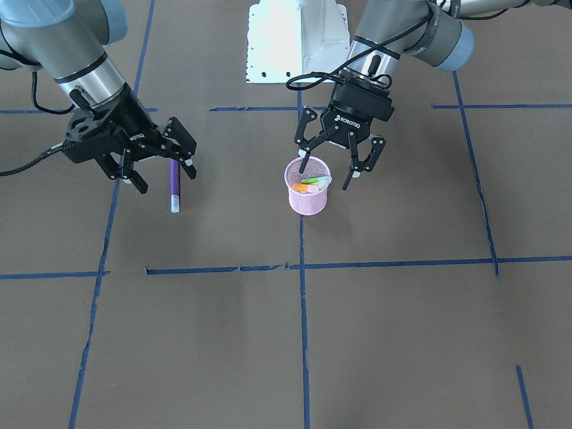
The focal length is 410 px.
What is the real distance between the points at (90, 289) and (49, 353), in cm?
12.7
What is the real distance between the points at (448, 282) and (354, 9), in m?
0.787
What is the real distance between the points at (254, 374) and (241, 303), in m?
0.135
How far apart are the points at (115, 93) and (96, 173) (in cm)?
40.8
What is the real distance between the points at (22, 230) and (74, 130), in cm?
45.7
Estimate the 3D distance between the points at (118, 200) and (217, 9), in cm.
60.2
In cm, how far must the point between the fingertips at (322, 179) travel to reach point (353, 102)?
14.1
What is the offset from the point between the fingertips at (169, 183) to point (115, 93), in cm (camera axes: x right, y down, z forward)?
-2.3, -11.1, -13.2
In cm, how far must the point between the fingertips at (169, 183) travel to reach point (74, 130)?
18.5
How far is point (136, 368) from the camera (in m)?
0.748
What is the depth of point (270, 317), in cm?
79.0
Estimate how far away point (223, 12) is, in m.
1.121
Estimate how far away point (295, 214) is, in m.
0.882
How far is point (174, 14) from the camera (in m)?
1.110
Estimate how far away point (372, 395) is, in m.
0.742
